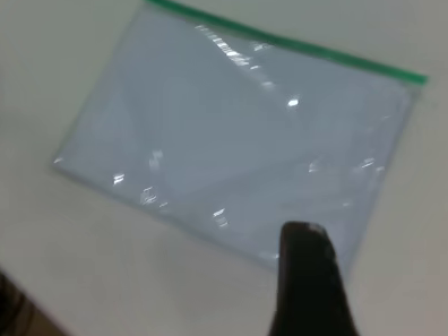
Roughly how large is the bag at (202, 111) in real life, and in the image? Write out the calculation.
True size: about 31.3 cm
Edges: (104, 71), (380, 185)
Size in pixels = sqrt((380 - 104)^2 + (185 - 71)^2) = 299 px
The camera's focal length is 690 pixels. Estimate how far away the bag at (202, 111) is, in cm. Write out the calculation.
Distance from the camera = focal length * true size / size in pixels = 690 * 31.3 / 299 = 72.2 cm
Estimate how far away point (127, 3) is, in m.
0.80
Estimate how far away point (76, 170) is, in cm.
71.4
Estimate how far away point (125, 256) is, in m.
0.67
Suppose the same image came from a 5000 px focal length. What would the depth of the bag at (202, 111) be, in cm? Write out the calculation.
Distance from the camera = focal length * true size / size in pixels = 5000 * 31.3 / 299 = 523.4 cm
